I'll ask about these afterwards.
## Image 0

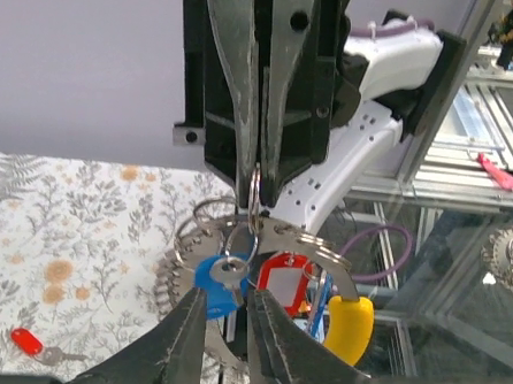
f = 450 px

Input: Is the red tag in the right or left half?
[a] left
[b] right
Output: a
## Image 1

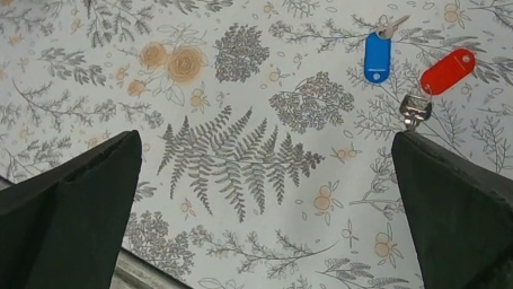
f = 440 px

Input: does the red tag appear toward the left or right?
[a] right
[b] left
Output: a
